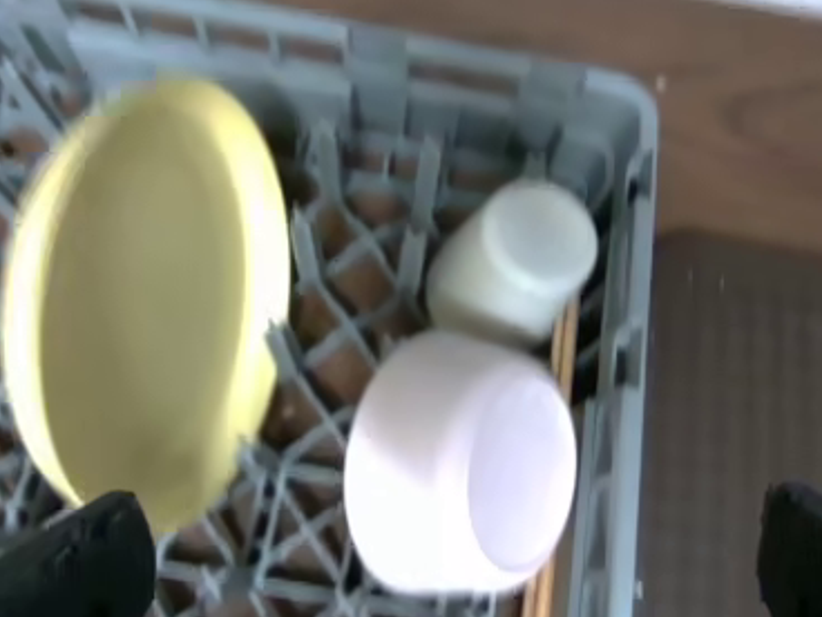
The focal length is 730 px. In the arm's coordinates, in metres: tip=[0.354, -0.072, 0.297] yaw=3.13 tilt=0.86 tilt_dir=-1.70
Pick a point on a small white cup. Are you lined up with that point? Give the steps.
Small white cup: pixel (459, 461)
Where the gripper would land if lowered vertically: (375, 558)
Gap right in the image ≈ 0.030 m
Gap up in the image ≈ 0.034 m
Image right, in the arm's axes = (cos(yaw), sin(yaw)) = (cos(3.13), sin(3.13)) = (-1.000, 0.012)
Image up, in the arm's axes = (-sin(yaw), cos(yaw)) = (-0.012, -1.000)
Move = gap right × image right + gap up × image up = 0.030 × (-1.000, 0.012) + 0.034 × (-0.012, -1.000) = (-0.030, -0.034) m
New position = tip + move = (0.354, -0.072) + (-0.030, -0.034) = (0.324, -0.106) m
Length of the move = √((-0.030)² + (-0.034)²) = 0.045 m
Lined up (within 0.02 m)? 0.045 ≥ 0.02, so no
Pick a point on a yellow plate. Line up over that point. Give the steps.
Yellow plate: pixel (146, 258)
Where the gripper would land if lowered vertically: (375, 558)
Gap right in the image ≈ -0.101 m
Gap up in the image ≈ 0.117 m
Image right, in the arm's axes = (cos(yaw), sin(yaw)) = (cos(3.13), sin(3.13)) = (-1.000, 0.012)
Image up, in the arm's axes = (-sin(yaw), cos(yaw)) = (-0.012, -1.000)
Move = gap right × image right + gap up × image up = -0.101 × (-1.000, 0.012) + 0.117 × (-0.012, -1.000) = (0.100, -0.118) m
New position = tip + move = (0.354, -0.072) + (0.100, -0.118) = (0.454, -0.190) m
Length of the move = √(0.100² + (-0.118)²) = 0.155 m
Already lined up (within 0.02 m)? 0.155 ≥ 0.02, so no
